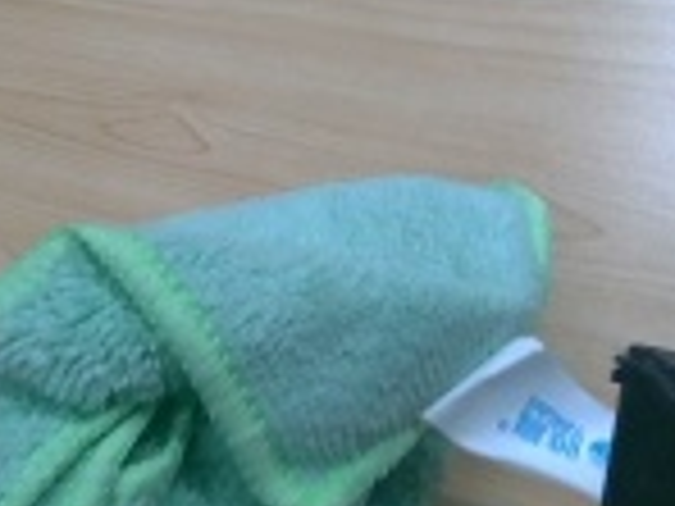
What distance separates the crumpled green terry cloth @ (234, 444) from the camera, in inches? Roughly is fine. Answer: 6 inches
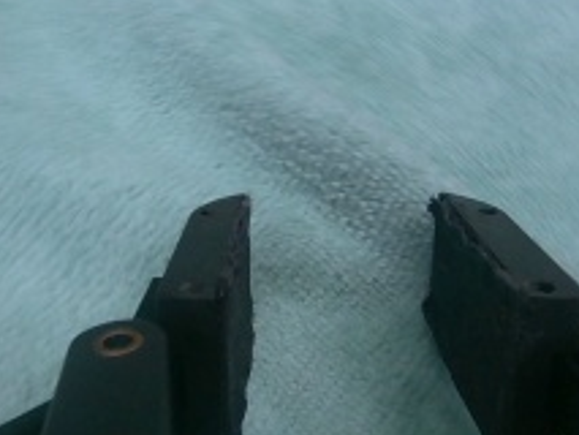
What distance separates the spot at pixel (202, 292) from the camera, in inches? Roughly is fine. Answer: 3 inches
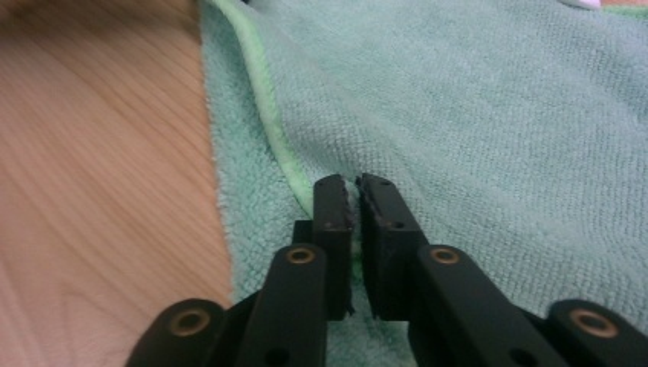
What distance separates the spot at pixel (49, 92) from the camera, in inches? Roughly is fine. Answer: 6 inches
